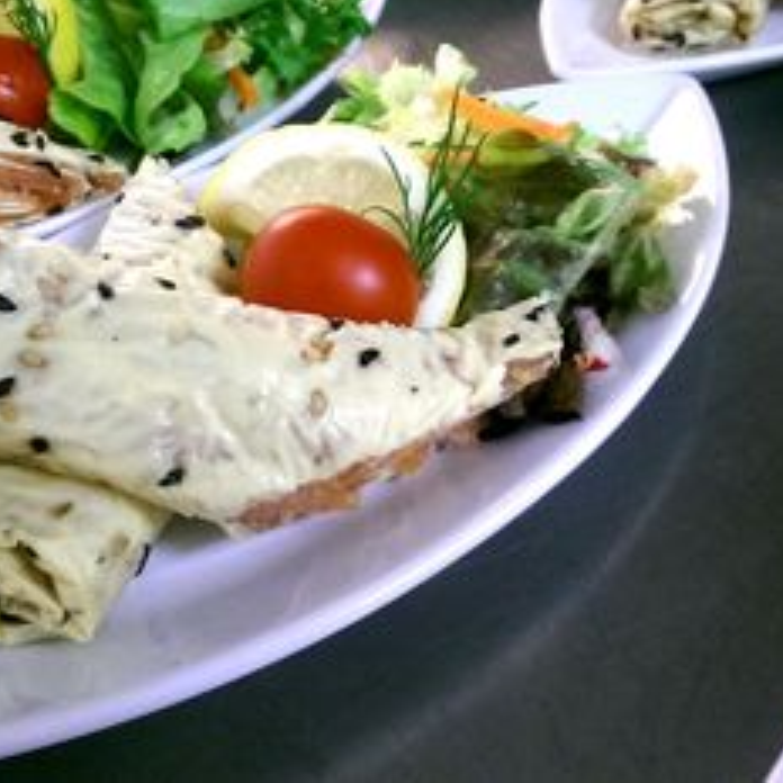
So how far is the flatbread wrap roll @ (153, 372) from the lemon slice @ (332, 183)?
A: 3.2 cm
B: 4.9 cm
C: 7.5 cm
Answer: C: 7.5 cm
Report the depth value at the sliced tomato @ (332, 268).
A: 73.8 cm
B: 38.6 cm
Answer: B: 38.6 cm
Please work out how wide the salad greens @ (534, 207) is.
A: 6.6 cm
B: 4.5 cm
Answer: A: 6.6 cm
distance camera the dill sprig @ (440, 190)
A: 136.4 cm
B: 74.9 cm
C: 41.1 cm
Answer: C: 41.1 cm
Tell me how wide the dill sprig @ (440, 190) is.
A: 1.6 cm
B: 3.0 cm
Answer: A: 1.6 cm
